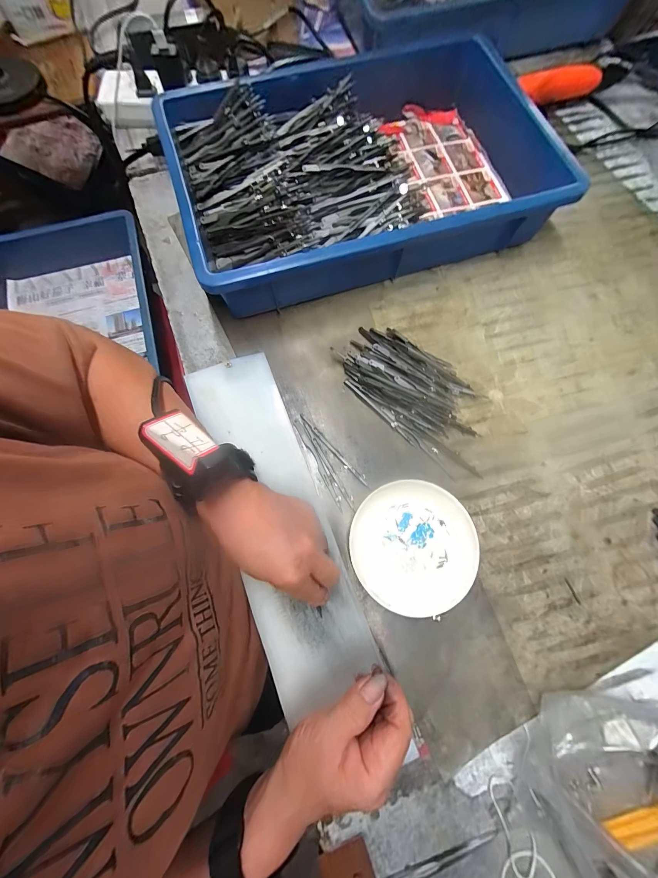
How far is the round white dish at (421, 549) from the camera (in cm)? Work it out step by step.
Endpoints: (414, 479), (414, 618)
True size ≈ 13.5 cm
Size in pixels = 618 − 479 = 139 px
Focal length ≈ 310 px
Distance from the camera = focal length × true size ÷ size in pixels = 310 × 13.5 ÷ 139 = 30.1 cm
